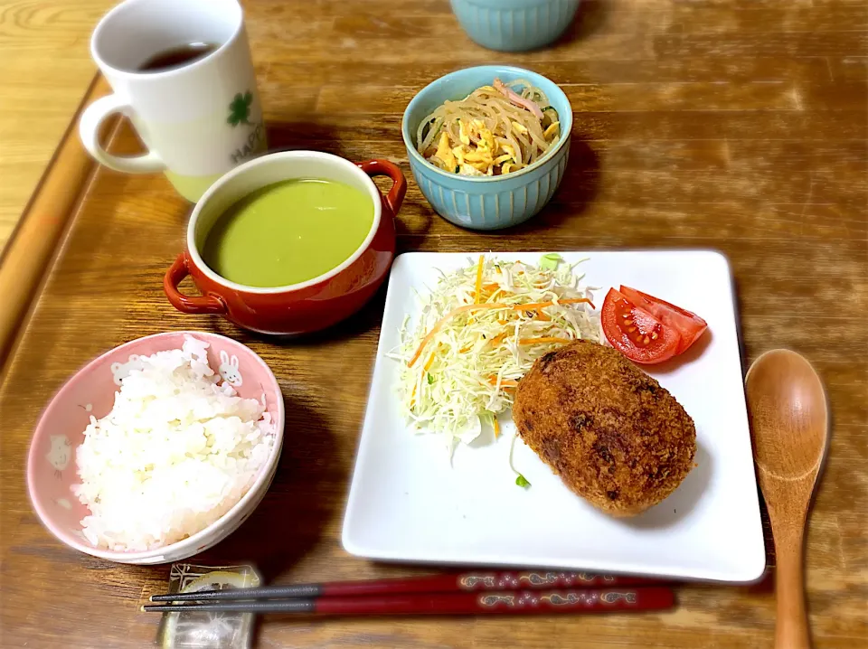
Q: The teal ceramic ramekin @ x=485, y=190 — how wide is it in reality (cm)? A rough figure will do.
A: roughly 9 cm
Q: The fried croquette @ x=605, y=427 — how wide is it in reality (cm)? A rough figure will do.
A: roughly 6 cm
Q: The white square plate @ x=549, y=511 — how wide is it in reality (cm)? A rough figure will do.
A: roughly 18 cm
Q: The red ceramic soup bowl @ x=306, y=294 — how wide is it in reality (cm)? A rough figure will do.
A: roughly 9 cm
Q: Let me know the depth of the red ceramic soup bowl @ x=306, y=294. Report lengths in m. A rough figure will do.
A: roughly 0.50 m
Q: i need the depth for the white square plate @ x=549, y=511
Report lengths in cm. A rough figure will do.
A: roughly 45 cm
